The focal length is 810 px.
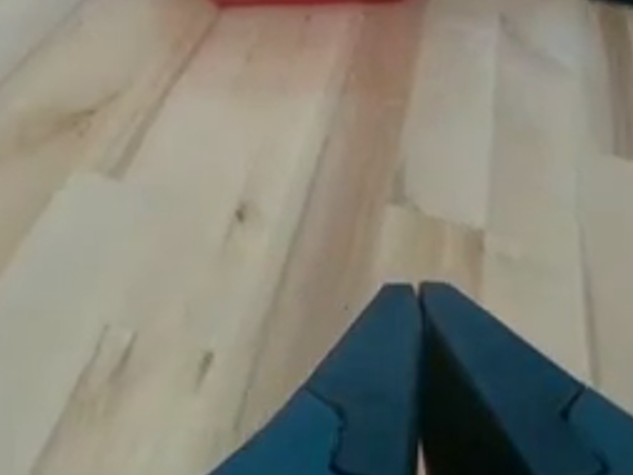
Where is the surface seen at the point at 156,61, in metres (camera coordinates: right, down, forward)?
(-0.080, -0.089, 0.406)

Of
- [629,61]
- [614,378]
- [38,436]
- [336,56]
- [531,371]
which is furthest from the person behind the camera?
[629,61]

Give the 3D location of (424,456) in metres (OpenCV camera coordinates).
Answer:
(0.012, 0.024, 0.091)

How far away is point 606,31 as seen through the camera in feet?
1.655

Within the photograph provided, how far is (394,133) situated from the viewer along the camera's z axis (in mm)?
393

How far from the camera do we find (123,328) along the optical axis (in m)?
0.291

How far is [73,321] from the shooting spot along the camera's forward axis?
0.290 meters

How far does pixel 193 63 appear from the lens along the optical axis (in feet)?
1.341

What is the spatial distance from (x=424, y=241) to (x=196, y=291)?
0.324 ft

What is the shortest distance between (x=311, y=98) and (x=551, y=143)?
125 mm

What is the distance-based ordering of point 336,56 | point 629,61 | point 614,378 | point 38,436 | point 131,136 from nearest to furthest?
point 38,436 → point 614,378 → point 131,136 → point 336,56 → point 629,61

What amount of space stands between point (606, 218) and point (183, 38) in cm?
23.2

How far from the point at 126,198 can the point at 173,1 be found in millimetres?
163

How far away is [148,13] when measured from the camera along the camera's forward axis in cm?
43.7

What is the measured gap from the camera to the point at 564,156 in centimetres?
40.0

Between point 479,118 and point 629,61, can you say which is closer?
point 479,118

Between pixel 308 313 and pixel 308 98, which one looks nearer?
pixel 308 313

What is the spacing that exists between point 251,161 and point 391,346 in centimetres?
28.8

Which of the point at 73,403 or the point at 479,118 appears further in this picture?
the point at 479,118

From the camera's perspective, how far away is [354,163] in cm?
37.3

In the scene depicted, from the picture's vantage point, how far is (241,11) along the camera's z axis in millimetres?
451

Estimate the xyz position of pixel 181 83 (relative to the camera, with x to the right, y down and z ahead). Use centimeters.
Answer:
(-6.6, -7.6, 39.5)

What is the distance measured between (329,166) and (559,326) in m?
0.123
